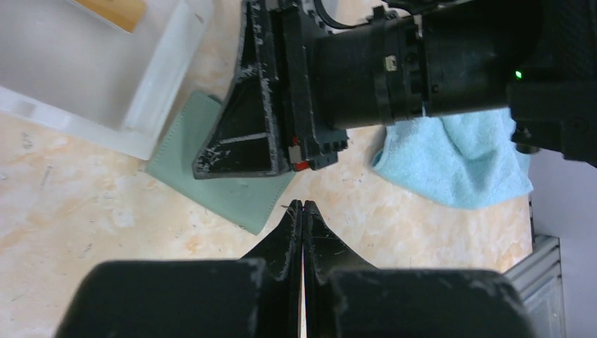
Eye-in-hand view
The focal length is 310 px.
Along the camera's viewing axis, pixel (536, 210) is 22 inches out.
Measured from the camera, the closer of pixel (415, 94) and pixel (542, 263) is pixel (415, 94).
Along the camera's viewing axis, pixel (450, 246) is 16 inches out.
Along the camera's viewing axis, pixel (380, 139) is 13 inches out.
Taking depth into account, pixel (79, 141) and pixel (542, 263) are 27 inches apart.
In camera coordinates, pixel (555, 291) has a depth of 22 inches.
